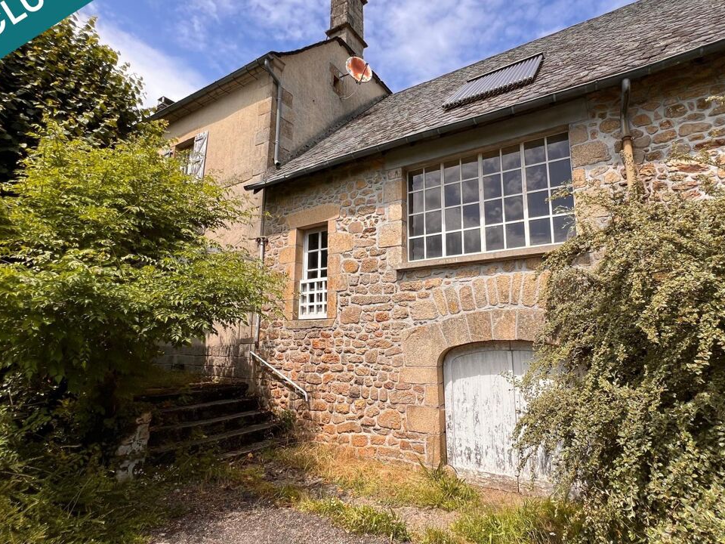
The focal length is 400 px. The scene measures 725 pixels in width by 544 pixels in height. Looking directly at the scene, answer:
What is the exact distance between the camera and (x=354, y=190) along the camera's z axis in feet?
20.6

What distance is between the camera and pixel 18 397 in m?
4.47

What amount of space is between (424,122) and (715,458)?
16.7ft

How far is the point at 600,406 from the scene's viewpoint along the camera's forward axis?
8.87 ft

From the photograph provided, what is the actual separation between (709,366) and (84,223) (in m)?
5.51

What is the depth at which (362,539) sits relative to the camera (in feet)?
11.5

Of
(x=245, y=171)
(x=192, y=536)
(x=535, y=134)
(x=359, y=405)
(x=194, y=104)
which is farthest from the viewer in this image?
(x=194, y=104)

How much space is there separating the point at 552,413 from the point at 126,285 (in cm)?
390

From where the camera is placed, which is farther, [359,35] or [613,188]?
[359,35]

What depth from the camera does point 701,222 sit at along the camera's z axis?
2696 millimetres

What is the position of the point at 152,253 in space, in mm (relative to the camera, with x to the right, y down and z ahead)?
(-2328, -208, 4816)

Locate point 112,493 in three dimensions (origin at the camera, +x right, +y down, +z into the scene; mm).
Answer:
(-2317, 2089, 4073)

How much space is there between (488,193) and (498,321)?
1661mm

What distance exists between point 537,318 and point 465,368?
3.77ft

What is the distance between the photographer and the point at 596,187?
147 inches

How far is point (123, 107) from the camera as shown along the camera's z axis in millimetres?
7830

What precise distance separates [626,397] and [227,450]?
4955mm

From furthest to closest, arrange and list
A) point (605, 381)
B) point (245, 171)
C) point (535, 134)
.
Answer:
point (245, 171)
point (535, 134)
point (605, 381)

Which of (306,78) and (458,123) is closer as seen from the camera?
(458,123)

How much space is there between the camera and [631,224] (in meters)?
3.16

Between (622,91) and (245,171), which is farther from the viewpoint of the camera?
(245,171)

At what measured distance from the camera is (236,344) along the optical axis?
7319 millimetres

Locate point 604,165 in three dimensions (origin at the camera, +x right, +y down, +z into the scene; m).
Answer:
(2.69, -1.17, 4.17)
